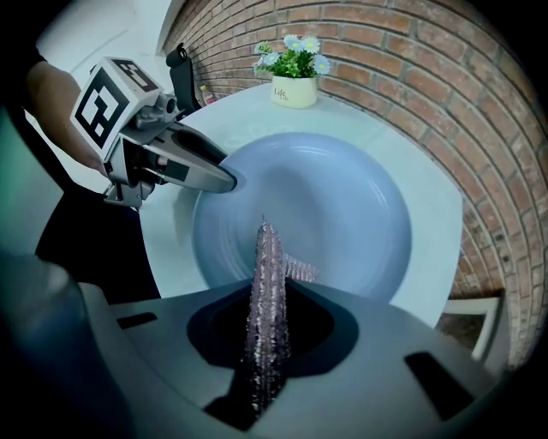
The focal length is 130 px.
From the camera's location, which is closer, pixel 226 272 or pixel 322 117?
pixel 226 272

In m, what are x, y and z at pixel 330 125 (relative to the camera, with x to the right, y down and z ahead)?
(0.120, -0.201, 0.236)

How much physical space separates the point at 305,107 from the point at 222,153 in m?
0.27

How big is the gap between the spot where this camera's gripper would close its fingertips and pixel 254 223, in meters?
0.07

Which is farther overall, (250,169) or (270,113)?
(270,113)

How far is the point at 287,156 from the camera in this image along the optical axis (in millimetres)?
188

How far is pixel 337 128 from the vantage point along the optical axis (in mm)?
231

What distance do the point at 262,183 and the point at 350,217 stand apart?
0.408ft

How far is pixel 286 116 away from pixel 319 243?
0.966ft

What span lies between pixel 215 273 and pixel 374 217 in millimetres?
195

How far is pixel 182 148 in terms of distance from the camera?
105 millimetres

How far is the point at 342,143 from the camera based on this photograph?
0.16 m

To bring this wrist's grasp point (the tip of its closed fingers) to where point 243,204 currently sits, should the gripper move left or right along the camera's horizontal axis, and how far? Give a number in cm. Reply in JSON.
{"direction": "left", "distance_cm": 3.4}

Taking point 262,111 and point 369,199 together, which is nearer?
point 369,199

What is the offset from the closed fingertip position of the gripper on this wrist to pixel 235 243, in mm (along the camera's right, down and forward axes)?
(-40, -23, 38)

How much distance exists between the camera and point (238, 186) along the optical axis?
0.551ft

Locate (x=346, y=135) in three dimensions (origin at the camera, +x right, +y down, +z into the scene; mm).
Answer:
(144, -166, 219)

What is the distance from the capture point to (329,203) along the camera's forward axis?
157 mm

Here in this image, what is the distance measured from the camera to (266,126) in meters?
0.24

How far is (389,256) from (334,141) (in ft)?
0.54

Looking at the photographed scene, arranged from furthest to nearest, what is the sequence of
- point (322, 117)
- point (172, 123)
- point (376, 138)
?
point (322, 117) → point (376, 138) → point (172, 123)

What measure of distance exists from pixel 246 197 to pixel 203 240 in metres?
0.07

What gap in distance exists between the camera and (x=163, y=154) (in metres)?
0.09

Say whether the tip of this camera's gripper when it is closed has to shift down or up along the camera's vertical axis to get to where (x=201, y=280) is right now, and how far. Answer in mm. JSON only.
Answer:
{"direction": "down", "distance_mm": 24}

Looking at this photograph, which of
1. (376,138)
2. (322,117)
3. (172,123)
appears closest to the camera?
(172,123)

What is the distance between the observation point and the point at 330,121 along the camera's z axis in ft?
0.80

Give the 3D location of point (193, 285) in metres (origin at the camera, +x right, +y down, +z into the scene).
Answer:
(-0.102, 0.085, 0.133)
